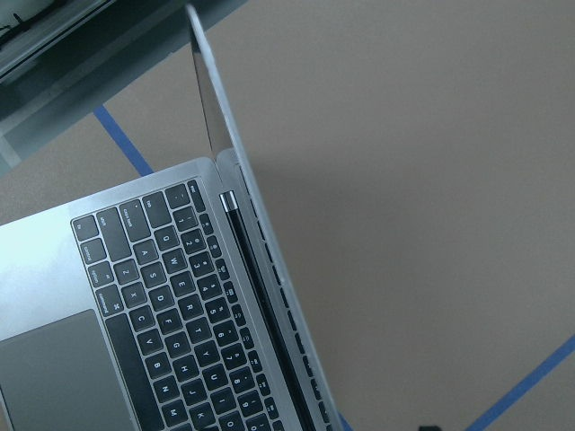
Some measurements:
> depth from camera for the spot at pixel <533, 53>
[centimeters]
39.7 centimeters
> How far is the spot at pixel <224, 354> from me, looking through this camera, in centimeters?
29.9 centimeters
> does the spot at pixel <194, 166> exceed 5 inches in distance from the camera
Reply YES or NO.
YES
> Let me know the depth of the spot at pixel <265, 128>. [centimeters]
37.2 centimeters
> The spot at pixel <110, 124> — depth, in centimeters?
35.8 centimeters
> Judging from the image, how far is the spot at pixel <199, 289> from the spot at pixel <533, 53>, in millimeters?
377 millimeters
